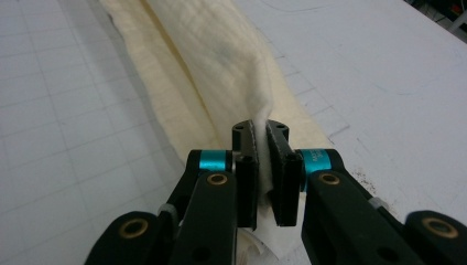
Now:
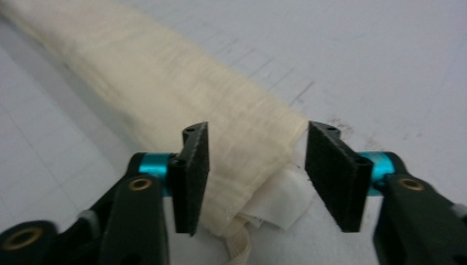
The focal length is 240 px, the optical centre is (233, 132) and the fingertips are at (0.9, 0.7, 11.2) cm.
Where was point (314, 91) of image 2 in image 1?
[347, 135]
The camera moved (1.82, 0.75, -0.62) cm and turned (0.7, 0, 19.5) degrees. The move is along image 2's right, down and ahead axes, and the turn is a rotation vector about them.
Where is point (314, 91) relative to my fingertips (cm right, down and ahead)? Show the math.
Match in image 1: (347, 135)
Lens distortion: small
Without the rotation = (347, 135) rotated by (-0.7, 0, -19.5) degrees = (342, 100)
Shift in x = 342 - 314 = 28 px
Pixels from centre = 342 - 233 = 109 px
Depth = (focal length · move right - pixels from centre · move ahead) / shift = (240 · 1.82 - 109 · (-0.62)) / 28 = (436.8 - (-67.58)) / 28 = 504.38 / 28 = 18.0 cm
Right of the camera = (x - centre x) · depth / focal length = (314 - 233) · 18.0 / 240 = 6.1 cm
Down from the camera = (y - centre y) · depth / focal length = (91 - 132) · 18.0 / 240 = -3.1 cm
Offset = (right, down, depth) - fingertips = (6.1, -3.1, 18.0) - (0.9, 0.7, 11.2) = (5.2, -3.8, 6.8) cm
If I closed now, would that point be between the fingertips? no
